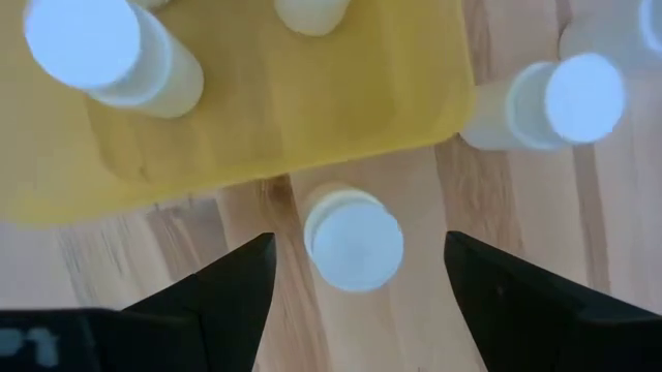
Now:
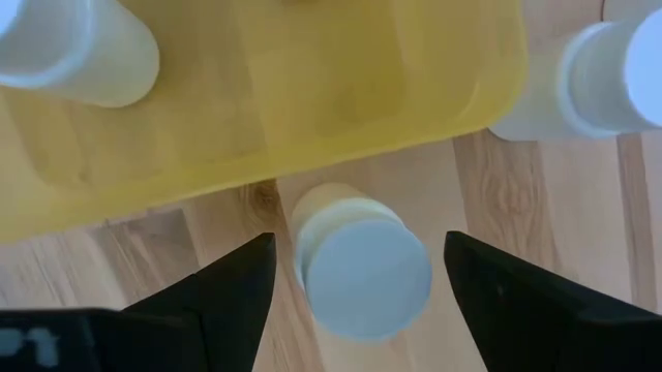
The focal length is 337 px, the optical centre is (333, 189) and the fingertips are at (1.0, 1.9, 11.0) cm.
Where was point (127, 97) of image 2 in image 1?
[179, 111]
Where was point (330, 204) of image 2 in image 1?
[332, 194]
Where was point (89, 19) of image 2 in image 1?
[168, 56]
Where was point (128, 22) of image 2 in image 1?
[184, 56]
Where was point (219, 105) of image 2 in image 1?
[248, 117]
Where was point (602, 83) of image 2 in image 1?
[532, 110]
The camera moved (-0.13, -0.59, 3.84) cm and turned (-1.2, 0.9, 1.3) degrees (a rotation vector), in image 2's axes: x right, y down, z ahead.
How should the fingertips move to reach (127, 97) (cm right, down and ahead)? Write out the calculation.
Match in image 1: (179, 111)
Lens distortion: small
Without the rotation = (179, 111) rotated by (1.2, -0.9, -1.3) degrees = (170, 107)
Shift in x = 170 - 127 = 43 px
Pixels from centre = 170 - 333 = -163 px
Depth = (focal length × move right - pixels from centre × move ahead) / shift = (337 × (-0.13) - (-163) × 3.84) / 43 = (-43.81 - (-625.92)) / 43 = 582.11 / 43 = 13.5 cm
Right of the camera = (x - centre x) × depth / focal length = (127 - 333) × 13.5 / 337 = -8.3 cm
Down from the camera = (y - centre y) × depth / focal length = (97 - 189) × 13.5 / 337 = -3.7 cm
From the fingertips = (right, down, depth) - fingertips = (-8.3, -3.7, 13.5) - (1.0, 1.9, 11.0) = (-9.3, -5.6, 2.5) cm
Would closing now pinch that exact spot? no
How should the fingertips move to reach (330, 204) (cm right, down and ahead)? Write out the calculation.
Match in image 1: (332, 194)
Lens distortion: small
Without the rotation = (332, 194) rotated by (1.2, -0.9, -1.3) degrees = (327, 187)
Shift in y = 187 - 204 = -17 px
Pixels from centre = 187 - 189 = -2 px
Depth = (focal length × move down - pixels from centre × move ahead) / shift = (337 × (-0.59) - (-2) × 3.84) / (-17) = (-198.83 - (-7.68)) / (-17) = -191.15 / (-17) = 11.2 cm
Right of the camera = (x - centre x) × depth / focal length = (330 - 333) × 11.2 / 337 = -0.1 cm
Down from the camera = (y - centre y) × depth / focal length = (204 - 189) × 11.2 / 337 = 0.5 cm
From the fingertips = (right, down, depth) - fingertips = (-0.1, 0.5, 11.2) - (1.0, 1.9, 11.0) = (-1.1, -1.4, 0.2) cm
Would closing now pinch that exact spot? maybe
